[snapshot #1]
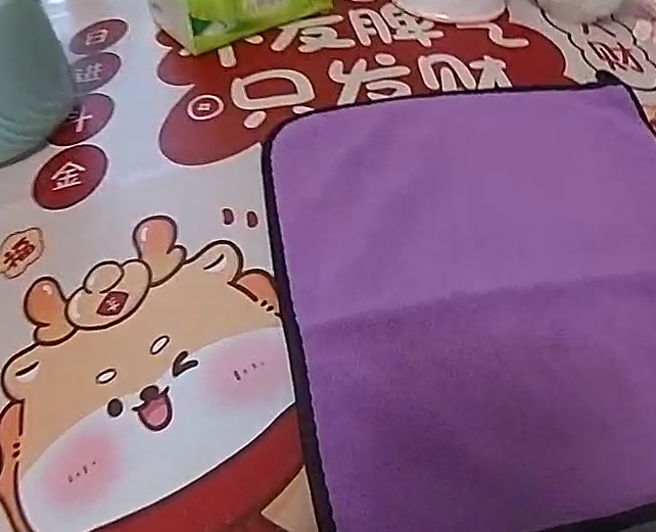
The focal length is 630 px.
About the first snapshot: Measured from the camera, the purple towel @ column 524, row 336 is 12 inches away.
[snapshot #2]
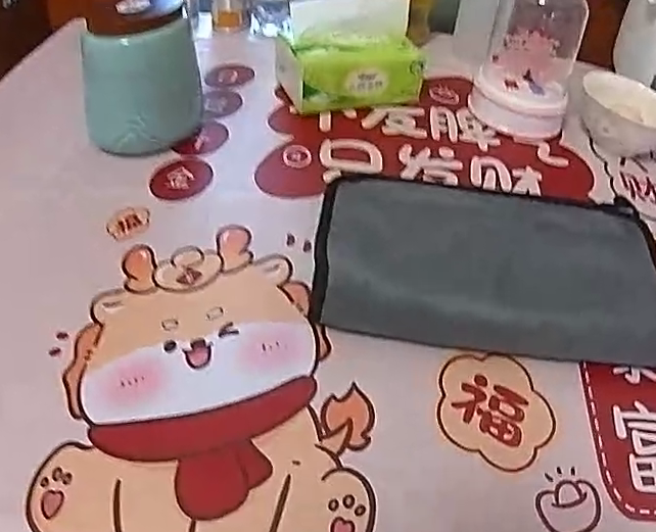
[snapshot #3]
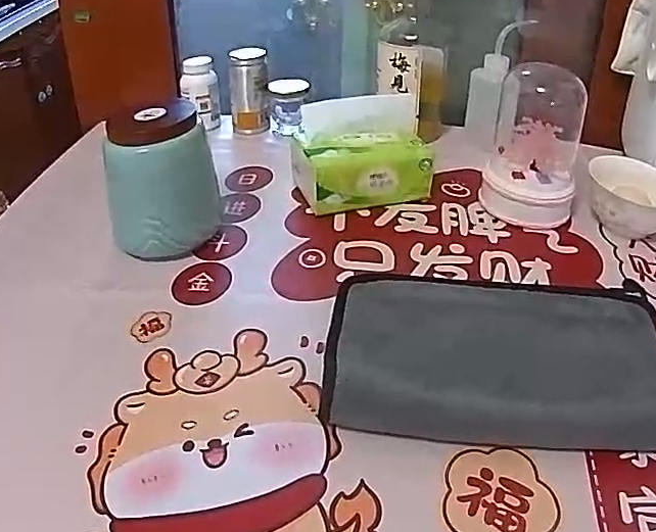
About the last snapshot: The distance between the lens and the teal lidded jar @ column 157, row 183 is 22 inches.
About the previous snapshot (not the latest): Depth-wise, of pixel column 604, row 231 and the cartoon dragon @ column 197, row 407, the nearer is the cartoon dragon @ column 197, row 407.
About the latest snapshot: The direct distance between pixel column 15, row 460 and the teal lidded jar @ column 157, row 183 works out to 11 inches.
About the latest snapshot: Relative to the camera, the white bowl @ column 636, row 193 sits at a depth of 26 inches.
